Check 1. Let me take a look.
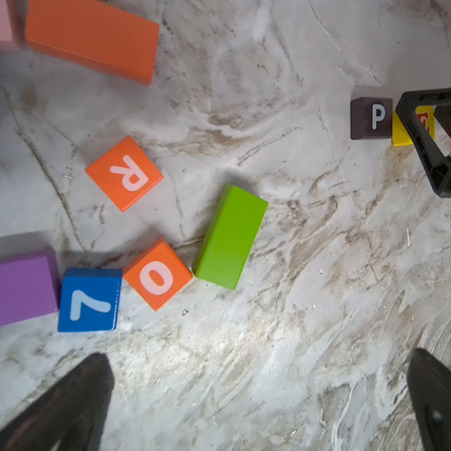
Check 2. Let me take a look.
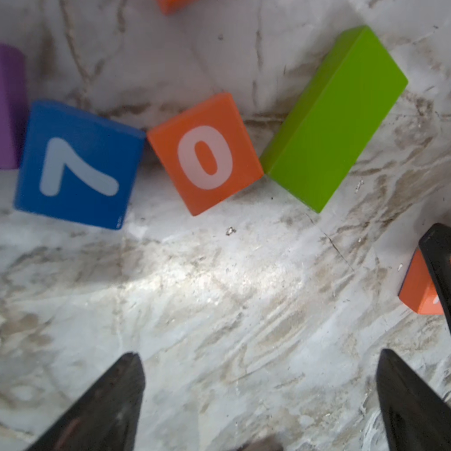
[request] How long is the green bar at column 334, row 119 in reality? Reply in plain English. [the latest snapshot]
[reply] It's about 0.060 m long.
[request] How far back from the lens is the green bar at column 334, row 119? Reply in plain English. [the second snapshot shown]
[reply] Its depth is about 0.110 m.
